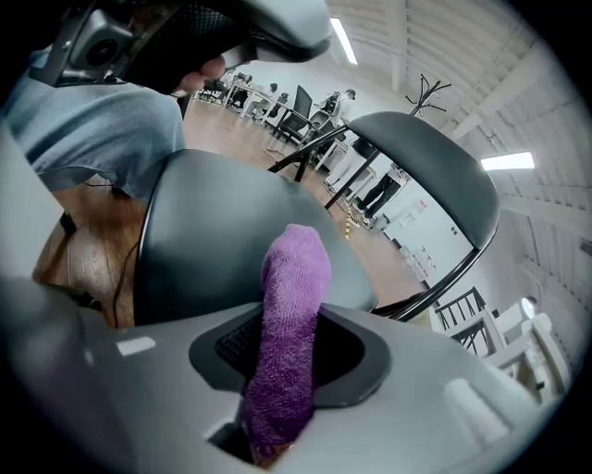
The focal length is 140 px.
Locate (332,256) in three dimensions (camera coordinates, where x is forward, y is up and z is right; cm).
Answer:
(25.9, -4.4, 7.4)

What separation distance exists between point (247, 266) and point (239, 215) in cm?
7.5

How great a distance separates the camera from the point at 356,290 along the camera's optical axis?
0.765 ft

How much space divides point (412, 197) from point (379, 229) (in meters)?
1.028

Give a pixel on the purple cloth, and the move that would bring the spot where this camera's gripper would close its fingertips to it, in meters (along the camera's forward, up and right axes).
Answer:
(290, 324), offset (-0.029, -0.003, 0.005)

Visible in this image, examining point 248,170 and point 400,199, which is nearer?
point 248,170

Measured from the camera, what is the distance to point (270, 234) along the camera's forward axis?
0.193 metres

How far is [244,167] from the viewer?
282 mm

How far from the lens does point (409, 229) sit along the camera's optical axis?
106.23 inches

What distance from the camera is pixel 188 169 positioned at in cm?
17.5

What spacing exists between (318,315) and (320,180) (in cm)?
246.0

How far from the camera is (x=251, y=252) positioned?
15.6 centimetres

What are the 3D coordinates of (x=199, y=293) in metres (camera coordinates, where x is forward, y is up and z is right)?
(0.099, -0.051, -0.079)

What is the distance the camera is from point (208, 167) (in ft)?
0.683

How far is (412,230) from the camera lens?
267.7 cm

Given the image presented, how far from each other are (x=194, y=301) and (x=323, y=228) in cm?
26.8

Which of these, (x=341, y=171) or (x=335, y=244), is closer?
(x=335, y=244)

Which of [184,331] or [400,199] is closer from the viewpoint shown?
[184,331]
